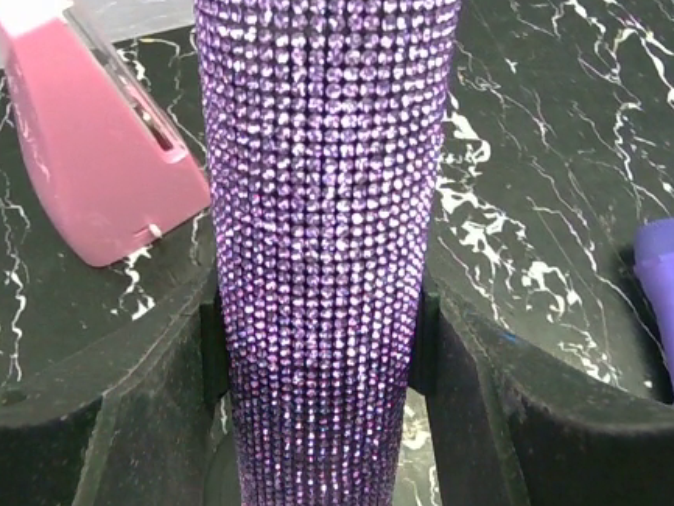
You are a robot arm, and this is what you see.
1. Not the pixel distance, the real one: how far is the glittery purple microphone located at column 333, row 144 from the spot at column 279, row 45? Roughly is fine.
16 millimeters
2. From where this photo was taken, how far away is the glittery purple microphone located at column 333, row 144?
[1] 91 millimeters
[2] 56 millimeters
1
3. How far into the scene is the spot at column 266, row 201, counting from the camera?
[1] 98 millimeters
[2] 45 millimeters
1
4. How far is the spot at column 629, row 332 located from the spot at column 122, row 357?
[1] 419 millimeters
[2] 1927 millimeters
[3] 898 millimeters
1
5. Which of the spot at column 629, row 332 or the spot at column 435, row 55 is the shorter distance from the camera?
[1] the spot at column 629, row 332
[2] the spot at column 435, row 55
2
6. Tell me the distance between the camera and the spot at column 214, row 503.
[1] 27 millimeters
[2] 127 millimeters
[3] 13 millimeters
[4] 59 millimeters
4
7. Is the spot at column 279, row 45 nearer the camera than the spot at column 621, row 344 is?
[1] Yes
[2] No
1
